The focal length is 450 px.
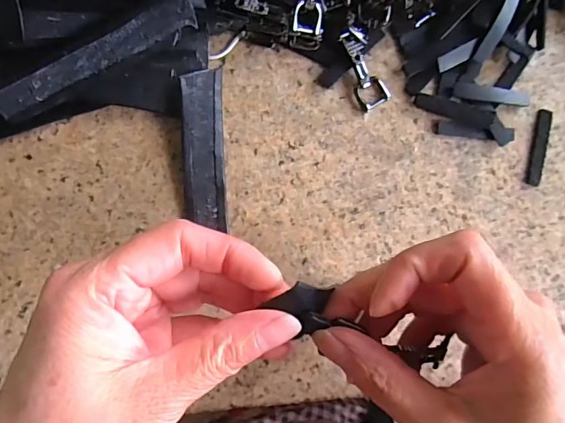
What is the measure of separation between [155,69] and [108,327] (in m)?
0.155

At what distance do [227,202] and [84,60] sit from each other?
10.7 cm

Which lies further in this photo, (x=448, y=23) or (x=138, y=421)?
(x=448, y=23)

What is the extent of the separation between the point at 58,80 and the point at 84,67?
0.016 m

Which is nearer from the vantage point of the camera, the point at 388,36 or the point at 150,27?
the point at 150,27

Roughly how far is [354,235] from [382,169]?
0.043 metres

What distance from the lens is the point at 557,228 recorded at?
276 millimetres

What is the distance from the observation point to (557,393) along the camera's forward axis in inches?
5.61

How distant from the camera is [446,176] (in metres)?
0.272

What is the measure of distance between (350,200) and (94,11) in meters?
0.172

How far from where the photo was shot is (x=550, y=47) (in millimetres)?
283

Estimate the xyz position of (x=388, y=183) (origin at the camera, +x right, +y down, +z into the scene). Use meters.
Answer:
(0.063, -0.017, 0.269)

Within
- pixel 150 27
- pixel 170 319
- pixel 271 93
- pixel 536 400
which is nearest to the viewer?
pixel 536 400

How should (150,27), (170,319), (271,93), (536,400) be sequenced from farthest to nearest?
(271,93), (150,27), (170,319), (536,400)

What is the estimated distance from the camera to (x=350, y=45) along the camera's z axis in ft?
0.861

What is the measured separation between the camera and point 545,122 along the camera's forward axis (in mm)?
278

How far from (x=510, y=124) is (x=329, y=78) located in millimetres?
114

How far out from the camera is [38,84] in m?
0.241

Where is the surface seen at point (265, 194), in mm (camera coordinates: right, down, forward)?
(-10, -10, 263)

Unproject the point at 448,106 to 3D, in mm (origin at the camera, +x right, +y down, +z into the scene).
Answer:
(98, -62, 268)

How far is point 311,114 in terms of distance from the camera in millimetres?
268

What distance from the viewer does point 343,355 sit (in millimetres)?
170
